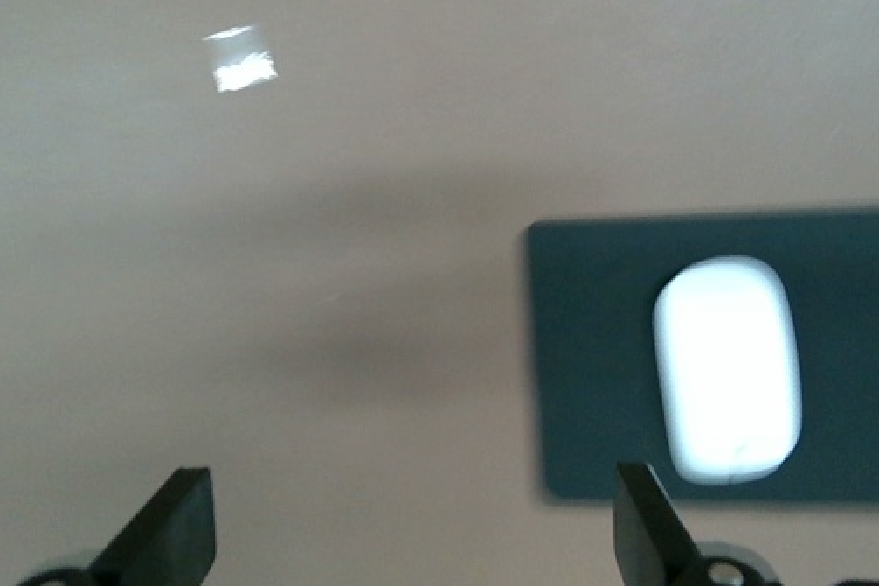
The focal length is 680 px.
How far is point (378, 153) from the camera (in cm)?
35.5
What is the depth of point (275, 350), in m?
0.384
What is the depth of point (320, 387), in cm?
38.4
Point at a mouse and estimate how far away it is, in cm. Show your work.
Pixel: (727, 362)
Opposite edges: (659, 380), (797, 360)
Span in pixels = √((797 - 659)² + (380 - 360)²) = 139 px
True span ≈ 6.9 cm
Depth = focal length × true span / span in pixels = 680 × 6.9 / 139 = 33.8 cm
